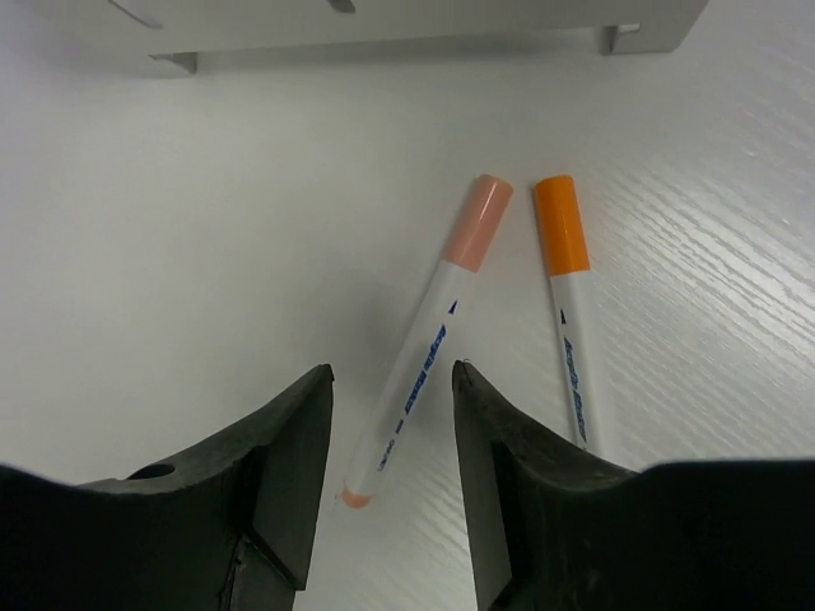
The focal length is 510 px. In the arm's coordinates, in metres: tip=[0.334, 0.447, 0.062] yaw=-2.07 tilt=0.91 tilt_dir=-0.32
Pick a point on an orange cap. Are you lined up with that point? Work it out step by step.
Orange cap: at (558, 223)
Where the gripper would land if it went straight down: (412, 366)
Error right in the picture ≈ 0.049 m
Error up in the picture ≈ 0.045 m
Picture right, in the arm's axes = (cos(yaw), sin(yaw)) = (cos(-2.07), sin(-2.07)) = (-0.479, -0.878)
Picture up, in the arm's axes = (-sin(yaw), cos(yaw)) = (0.878, -0.479)
Move = error right × picture right + error up × picture up = 0.049 × (-0.479, -0.878) + 0.045 × (0.878, -0.479) = (0.016, -0.065) m
Target = tip + move = (0.334, 0.447) + (0.016, -0.065) = (0.350, 0.382) m
Length of the move = √(0.016² + (-0.065)²) = 0.067 m
Lined up (within 0.02 m)? 0.067 ≥ 0.02, so no
